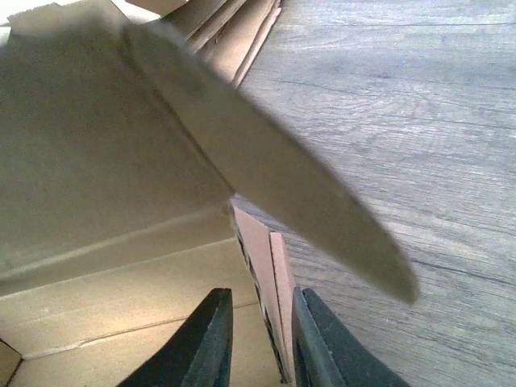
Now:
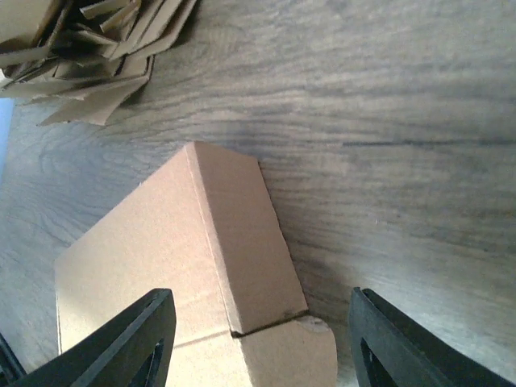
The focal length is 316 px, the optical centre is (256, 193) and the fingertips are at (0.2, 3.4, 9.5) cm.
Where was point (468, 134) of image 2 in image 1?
[459, 265]
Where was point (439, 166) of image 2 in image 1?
[439, 284]
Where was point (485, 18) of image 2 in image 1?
[464, 195]
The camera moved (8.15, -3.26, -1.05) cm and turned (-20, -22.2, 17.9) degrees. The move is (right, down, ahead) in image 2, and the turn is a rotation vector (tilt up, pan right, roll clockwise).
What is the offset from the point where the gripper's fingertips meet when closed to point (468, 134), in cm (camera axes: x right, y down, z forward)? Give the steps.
In image 1: (459, 265)
Lens distortion: small
With the camera's turn undone = (459, 265) rotated by (20, 22.2, -17.9) degrees = (714, 36)
Shift in x = 714 − 468 = 246 px
Pixels from centre = 714 − 256 = 458 px
Depth = (focal length × move right − pixels from centre × move ahead) ÷ shift = (316 × 8.15 − 458 × (-1.05)) ÷ 246 = (2575.4 − (-480.9)) ÷ 246 = 3056.3 ÷ 246 = 12.4 cm
Right of the camera ≈ 8.5 cm
Down from the camera ≈ -2.4 cm
From the fingertips = (right, down, depth) − fingertips = (8.5, -2.4, 12.4) − (0.2, 3.4, 9.5) = (8.3, -5.8, 2.9) cm
Is that point where the fingertips would close? no
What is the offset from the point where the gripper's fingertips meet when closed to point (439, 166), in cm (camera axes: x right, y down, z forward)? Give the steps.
In image 1: (439, 284)
Lens distortion: small
With the camera's turn undone = (439, 284) rotated by (20, 22.2, -17.9) degrees = (671, 76)
Shift in x = 671 − 439 = 232 px
Pixels from centre = 671 − 256 = 415 px
Depth = (focal length × move right − pixels from centre × move ahead) ÷ shift = (316 × 8.15 − 415 × (-1.05)) ÷ 232 = (2575.4 − (-435.75)) ÷ 232 = 3011.15 ÷ 232 = 13.0 cm
Right of the camera = (x − centre x) × depth ÷ focal length = (439 − 256) × 13.0 ÷ 316 = 7.5 cm
Down from the camera = (y − centre y) × depth ÷ focal length = (166 − 193) × 13.0 ÷ 316 = -1.1 cm
From the fingertips = (right, down, depth) − fingertips = (7.5, -1.1, 13.0) − (0.2, 3.4, 9.5) = (7.3, -4.5, 3.5) cm
Is that point where the fingertips would close? no
